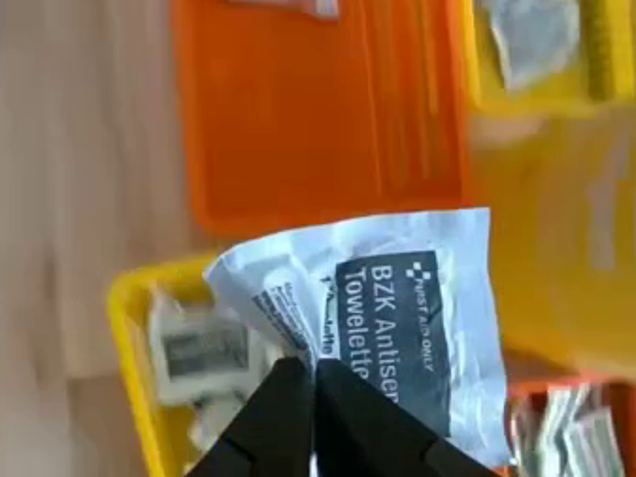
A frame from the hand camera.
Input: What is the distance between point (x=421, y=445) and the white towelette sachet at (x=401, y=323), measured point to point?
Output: Looks like 4.3 centimetres.
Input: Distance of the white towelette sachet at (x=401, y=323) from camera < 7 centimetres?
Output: no
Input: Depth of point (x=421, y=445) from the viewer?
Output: Point (x=421, y=445) sits about 7.2 centimetres away.
